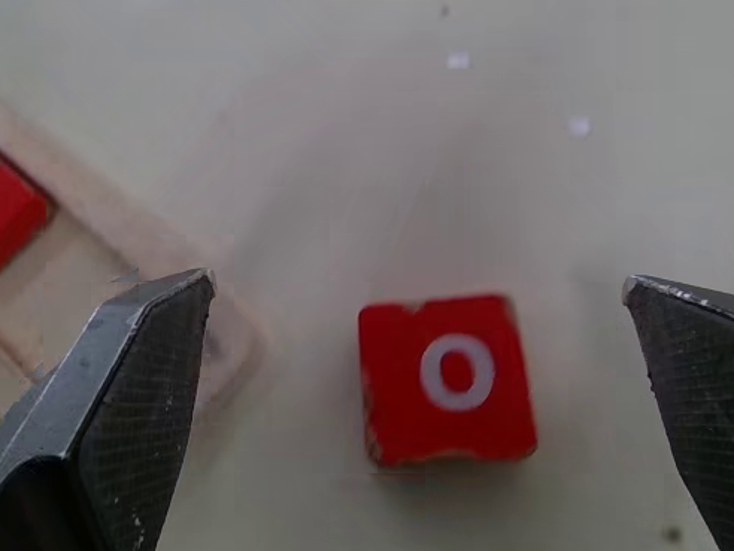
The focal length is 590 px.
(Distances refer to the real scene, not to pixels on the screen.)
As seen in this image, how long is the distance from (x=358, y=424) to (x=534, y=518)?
3.5cm

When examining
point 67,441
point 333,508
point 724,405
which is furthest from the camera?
point 333,508

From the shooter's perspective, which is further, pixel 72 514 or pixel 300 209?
pixel 300 209

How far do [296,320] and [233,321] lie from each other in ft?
0.044

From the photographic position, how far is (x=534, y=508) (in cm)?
10.7

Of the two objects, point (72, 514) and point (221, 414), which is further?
point (221, 414)

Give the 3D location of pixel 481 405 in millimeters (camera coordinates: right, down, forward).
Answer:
(20, 23, 105)

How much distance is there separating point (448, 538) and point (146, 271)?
85 millimetres

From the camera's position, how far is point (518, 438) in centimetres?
10.3

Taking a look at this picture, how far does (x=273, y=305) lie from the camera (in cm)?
12.7

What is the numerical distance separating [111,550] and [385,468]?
0.061 m

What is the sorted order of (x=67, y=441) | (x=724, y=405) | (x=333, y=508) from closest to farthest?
(x=67, y=441), (x=724, y=405), (x=333, y=508)

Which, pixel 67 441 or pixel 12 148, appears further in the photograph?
pixel 12 148

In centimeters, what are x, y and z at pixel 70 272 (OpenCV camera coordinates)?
(-7.1, -0.1, 13.5)

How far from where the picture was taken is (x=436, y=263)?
0.424 feet

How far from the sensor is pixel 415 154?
5.56 inches

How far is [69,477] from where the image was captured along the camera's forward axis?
5.7 cm

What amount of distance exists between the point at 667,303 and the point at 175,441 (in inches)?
3.03

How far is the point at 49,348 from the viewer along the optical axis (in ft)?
0.416

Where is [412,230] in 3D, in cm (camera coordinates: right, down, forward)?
(1.0, -1.0, 13.3)

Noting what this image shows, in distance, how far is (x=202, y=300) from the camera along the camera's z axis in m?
0.097

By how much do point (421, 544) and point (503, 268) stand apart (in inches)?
2.24

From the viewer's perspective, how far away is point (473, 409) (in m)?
0.105
